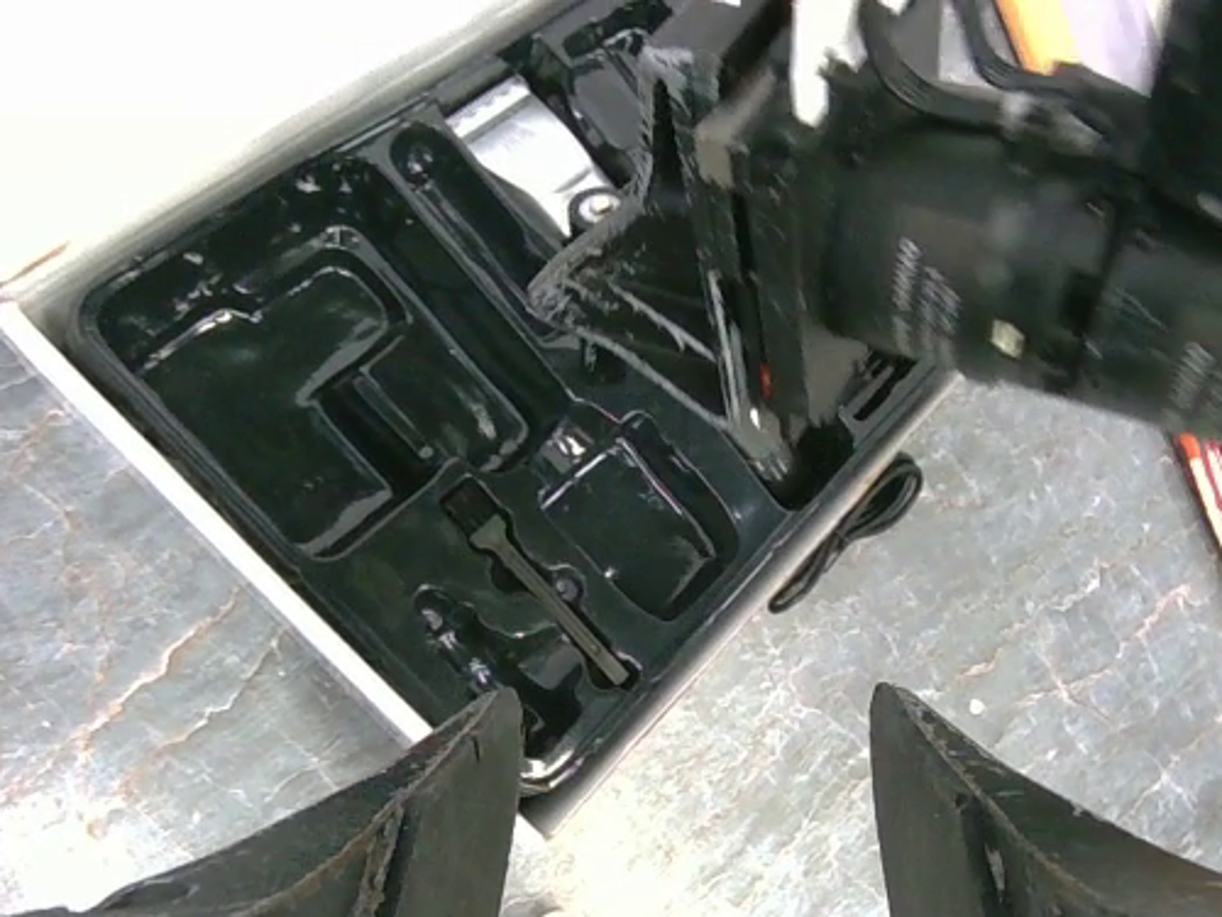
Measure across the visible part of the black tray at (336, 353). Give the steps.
Real size ~ 19.4 cm
Edge pixels: (335, 144), (757, 576)
Size in pixels = sqrt((757 - 335)**2 + (576 - 144)**2) = 604 px
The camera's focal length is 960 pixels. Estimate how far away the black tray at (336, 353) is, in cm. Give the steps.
Depth = focal length * real size / size in pixels = 960 * 19.4 / 604 = 30.8 cm
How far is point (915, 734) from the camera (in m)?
0.119
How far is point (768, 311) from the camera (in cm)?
20.8
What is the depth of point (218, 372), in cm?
31.0
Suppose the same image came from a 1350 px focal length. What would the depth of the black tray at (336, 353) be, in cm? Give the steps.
Depth = focal length * real size / size in pixels = 1350 * 19.4 / 604 = 43.4 cm
